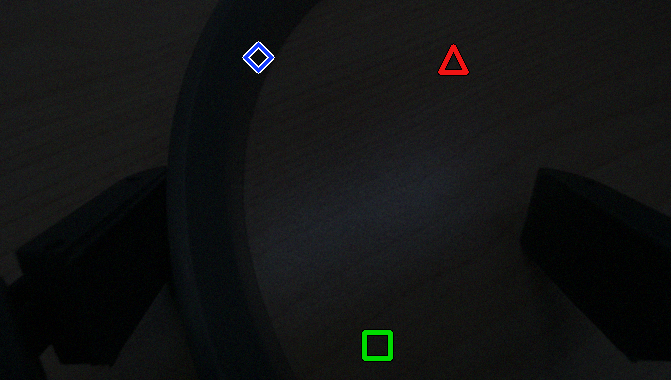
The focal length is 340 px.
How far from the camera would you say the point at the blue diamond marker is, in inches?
4.3
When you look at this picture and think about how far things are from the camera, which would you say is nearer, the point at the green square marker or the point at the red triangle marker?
point at the green square marker
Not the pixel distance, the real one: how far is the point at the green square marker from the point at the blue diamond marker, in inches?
3.6
